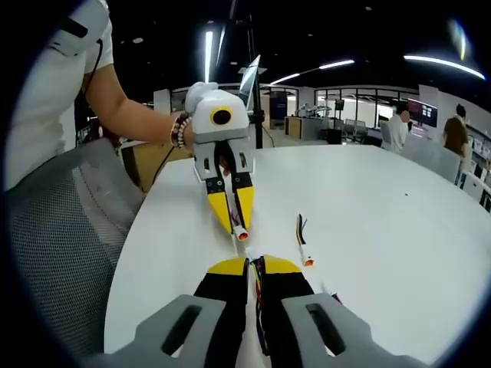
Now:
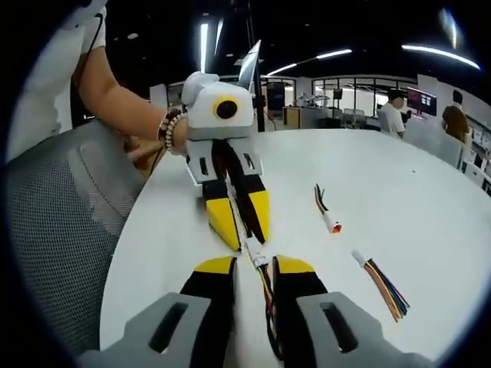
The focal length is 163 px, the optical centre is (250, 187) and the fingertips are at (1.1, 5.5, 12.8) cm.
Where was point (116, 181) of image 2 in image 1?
[117, 199]
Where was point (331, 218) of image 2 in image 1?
[305, 252]
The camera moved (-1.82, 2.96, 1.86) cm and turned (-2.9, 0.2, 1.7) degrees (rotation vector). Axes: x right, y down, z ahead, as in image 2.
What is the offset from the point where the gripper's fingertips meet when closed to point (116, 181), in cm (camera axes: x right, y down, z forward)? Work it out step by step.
Same point in image 1: (117, 199)
Lens distortion: too large to triangulate
Estimated depth ≈ 20.7 cm
Right of the camera ≈ -23.0 cm
Down from the camera ≈ -1.0 cm
Offset = (right, down, depth) - fingertips = (-23.0, -1.0, 20.7) - (1.1, 5.5, 12.8) = (-24.1, -6.5, 7.9) cm
Between the fingers? no
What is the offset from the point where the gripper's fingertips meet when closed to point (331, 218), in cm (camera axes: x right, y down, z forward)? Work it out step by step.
Same point in image 1: (305, 252)
Lens distortion: too large to triangulate
Estimated depth ≈ 15.3 cm
Right of the camera ≈ 8.4 cm
Down from the camera ≈ 3.2 cm
Offset = (right, down, depth) - fingertips = (8.4, 3.2, 15.3) - (1.1, 5.5, 12.8) = (7.3, -2.3, 2.5) cm
Between the fingers? no
